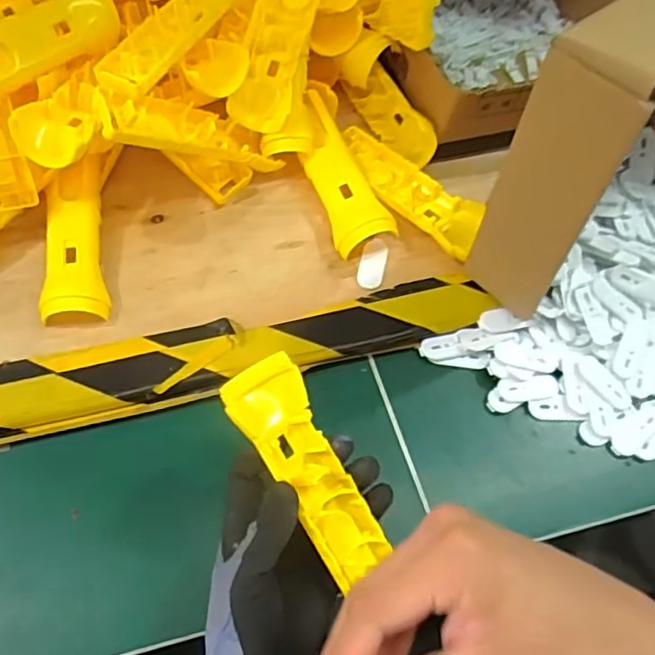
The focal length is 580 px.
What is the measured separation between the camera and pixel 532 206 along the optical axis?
0.399 m

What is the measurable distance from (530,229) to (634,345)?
14.1 centimetres

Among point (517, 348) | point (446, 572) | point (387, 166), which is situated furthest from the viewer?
point (387, 166)

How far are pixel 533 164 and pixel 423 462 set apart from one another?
0.209 metres

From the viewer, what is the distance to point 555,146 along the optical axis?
364 millimetres

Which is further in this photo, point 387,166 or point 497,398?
point 387,166

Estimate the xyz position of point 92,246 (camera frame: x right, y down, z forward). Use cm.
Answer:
(-18.5, -6.4, 44.7)

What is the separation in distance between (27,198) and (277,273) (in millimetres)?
203

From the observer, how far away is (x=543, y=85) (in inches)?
13.96

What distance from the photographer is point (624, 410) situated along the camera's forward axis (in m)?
0.459

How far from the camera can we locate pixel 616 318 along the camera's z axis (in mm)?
476

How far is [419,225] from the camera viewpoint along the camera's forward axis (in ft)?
1.636

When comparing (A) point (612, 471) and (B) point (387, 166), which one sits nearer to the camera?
(A) point (612, 471)

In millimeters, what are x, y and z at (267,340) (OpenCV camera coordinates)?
(-46, 10, 439)

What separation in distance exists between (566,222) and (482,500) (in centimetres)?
19.3

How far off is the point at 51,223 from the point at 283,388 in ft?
0.803

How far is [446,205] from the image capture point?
20.14 inches

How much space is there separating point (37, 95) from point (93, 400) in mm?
229

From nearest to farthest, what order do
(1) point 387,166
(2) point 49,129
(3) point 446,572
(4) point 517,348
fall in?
(3) point 446,572 < (2) point 49,129 < (4) point 517,348 < (1) point 387,166

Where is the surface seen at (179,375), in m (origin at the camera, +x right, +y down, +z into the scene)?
(-0.109, 0.035, 0.417)

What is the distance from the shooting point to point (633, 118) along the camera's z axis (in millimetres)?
321

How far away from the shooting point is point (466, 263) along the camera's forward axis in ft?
1.589

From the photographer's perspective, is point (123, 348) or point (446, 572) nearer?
point (446, 572)
